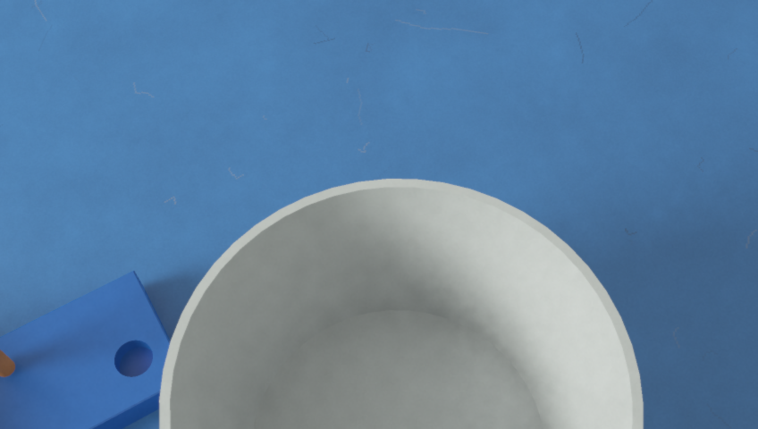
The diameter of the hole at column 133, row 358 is 1.5 cm.
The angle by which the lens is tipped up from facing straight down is 28 deg.
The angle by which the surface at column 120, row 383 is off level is 0 deg.
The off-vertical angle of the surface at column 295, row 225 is 9 deg.
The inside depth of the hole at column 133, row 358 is 0.8 cm.
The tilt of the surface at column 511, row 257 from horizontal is 80 deg.
